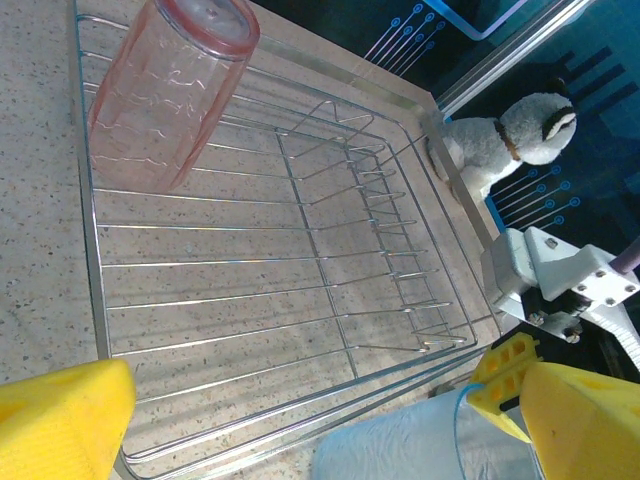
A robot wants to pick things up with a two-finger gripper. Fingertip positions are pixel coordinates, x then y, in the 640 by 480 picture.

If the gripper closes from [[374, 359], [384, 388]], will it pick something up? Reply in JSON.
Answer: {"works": true}

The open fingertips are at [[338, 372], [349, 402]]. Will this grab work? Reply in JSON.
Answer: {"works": false, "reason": "off_balance"}

